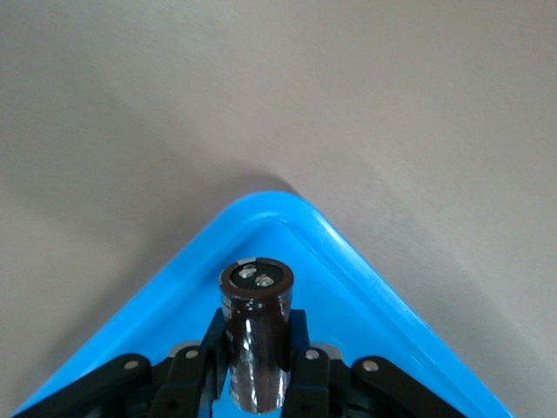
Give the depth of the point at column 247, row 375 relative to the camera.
137 mm.
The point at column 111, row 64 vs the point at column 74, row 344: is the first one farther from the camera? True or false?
False.
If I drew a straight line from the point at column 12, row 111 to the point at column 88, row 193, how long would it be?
61 mm.
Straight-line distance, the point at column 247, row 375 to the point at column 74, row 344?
161 mm.
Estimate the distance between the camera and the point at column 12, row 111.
195 mm.
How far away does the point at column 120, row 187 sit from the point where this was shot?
207 mm.
